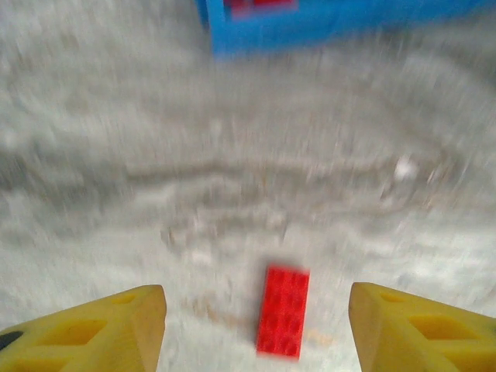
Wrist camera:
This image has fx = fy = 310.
The span of the loose red lego at 284,311 from edge to edge is 34 millimeters.
The camera's distance to the loose red lego at 284,311 comes out to 225 millimeters.
At full length, the loose red lego at 284,311 measures close to 64 millimeters.
